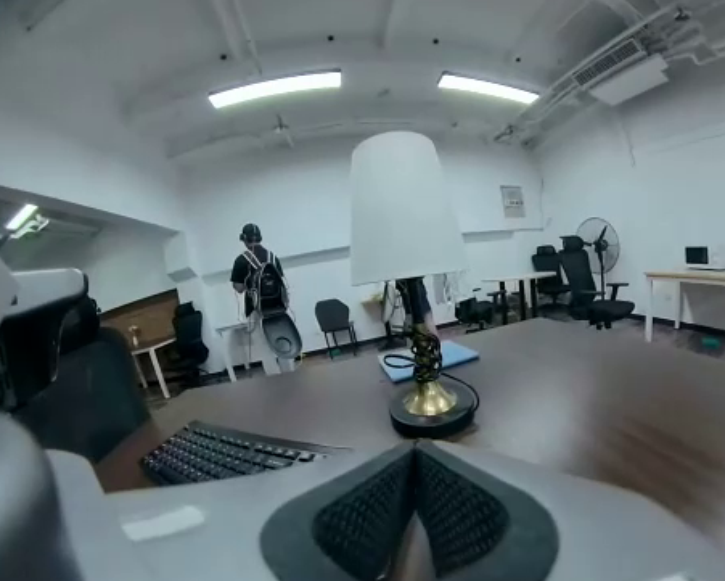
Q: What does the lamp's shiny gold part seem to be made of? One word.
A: Metal
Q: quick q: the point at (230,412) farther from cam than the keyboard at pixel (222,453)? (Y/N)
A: Y.
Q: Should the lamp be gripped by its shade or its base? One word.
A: Base
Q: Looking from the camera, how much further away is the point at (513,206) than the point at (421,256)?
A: 354.1cm.
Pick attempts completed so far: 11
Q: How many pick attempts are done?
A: 11 pick attempts
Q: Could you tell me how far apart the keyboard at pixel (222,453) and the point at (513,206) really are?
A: 487.6cm.
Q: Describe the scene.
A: A wide-angle view shows a dark desk with a white-shaded lamp, a black keyboard and a flat blue item on it. Behind it is a white-walled office with several tables, black chairs and a standing fan. A person wearing a backpack stands toward the back left.
